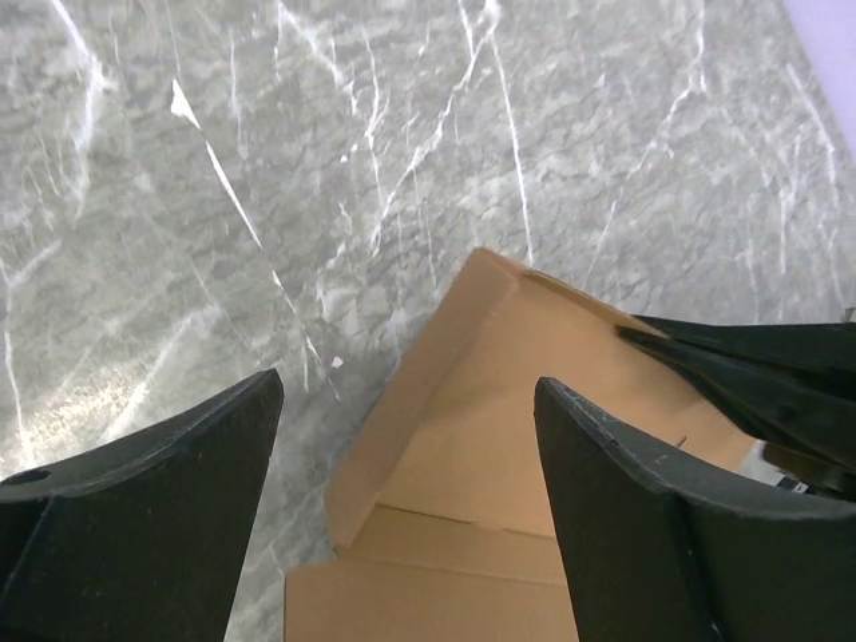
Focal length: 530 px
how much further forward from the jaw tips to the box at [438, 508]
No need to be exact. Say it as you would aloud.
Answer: sixteen millimetres
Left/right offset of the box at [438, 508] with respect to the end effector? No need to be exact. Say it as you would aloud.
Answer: right: twelve millimetres
